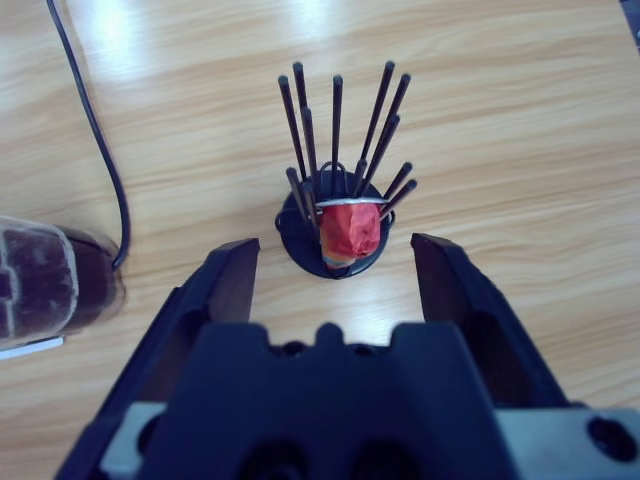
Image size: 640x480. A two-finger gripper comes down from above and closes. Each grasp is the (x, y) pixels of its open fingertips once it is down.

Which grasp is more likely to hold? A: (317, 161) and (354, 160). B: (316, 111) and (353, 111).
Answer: B

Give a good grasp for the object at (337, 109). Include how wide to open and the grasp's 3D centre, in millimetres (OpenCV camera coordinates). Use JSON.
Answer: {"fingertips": [[312, 103], [357, 136]], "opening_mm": 41, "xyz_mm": [5, -98, 217]}

